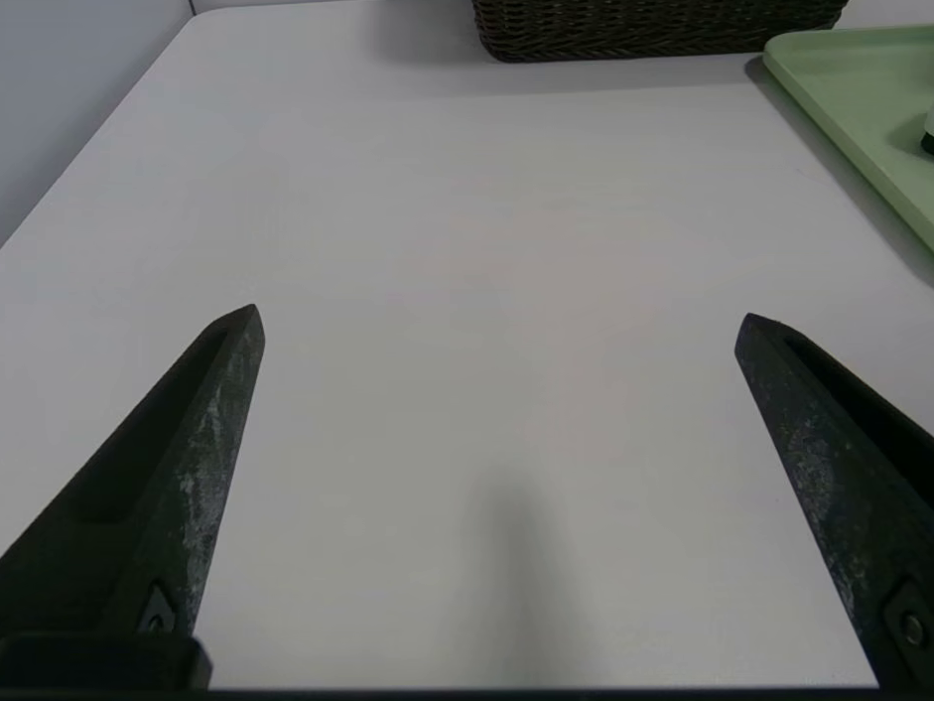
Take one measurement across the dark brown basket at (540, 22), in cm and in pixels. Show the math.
Real span ≈ 23.0 cm
Opposite edges: (476, 23), (832, 23)
Apparent span = 832 - 476 = 356 px
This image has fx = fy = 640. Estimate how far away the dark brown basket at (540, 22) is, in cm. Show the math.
Depth = focal length · real span / apparent span = 640 · 23.0 / 356 = 41.3 cm
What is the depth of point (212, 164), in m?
0.36
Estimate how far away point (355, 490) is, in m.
0.20
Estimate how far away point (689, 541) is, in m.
0.18
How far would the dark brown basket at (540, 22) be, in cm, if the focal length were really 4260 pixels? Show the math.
Depth = focal length · real span / apparent span = 4260 · 23.0 / 356 = 275.2 cm
